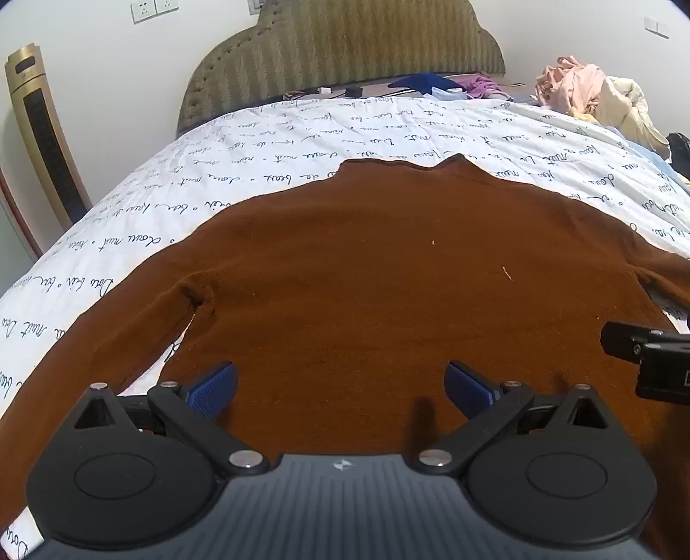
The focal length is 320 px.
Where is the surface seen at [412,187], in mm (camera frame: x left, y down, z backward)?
(-80, -110, -344)

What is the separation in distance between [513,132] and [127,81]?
3.915 ft

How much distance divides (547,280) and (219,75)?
1220mm

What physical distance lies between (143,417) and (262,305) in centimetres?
14.9

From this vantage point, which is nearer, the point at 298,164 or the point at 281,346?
the point at 281,346

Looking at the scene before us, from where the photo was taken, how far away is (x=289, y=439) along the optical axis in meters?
0.154

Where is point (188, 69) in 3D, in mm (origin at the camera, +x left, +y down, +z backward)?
(558, -791, -887)

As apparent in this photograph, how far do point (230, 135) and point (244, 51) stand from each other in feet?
2.395

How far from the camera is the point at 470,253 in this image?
0.834 ft

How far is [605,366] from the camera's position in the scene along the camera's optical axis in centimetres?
15.9

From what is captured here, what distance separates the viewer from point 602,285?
202 millimetres

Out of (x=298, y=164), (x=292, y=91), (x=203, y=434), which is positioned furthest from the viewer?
(x=292, y=91)

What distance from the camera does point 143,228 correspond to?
32.0cm

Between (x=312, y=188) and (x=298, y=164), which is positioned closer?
(x=312, y=188)

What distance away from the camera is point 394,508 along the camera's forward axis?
0.150 ft

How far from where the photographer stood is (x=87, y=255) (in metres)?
0.292

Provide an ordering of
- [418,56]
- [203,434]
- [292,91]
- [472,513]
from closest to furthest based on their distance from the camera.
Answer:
[472,513] → [203,434] → [292,91] → [418,56]

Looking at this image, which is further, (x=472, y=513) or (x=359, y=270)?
(x=359, y=270)

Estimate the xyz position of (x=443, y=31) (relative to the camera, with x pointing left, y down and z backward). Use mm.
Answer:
(-580, -1425, -1318)

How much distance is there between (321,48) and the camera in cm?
108.2

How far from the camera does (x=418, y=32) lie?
1.256 meters

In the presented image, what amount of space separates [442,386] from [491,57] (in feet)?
7.819

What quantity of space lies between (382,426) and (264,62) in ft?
4.260
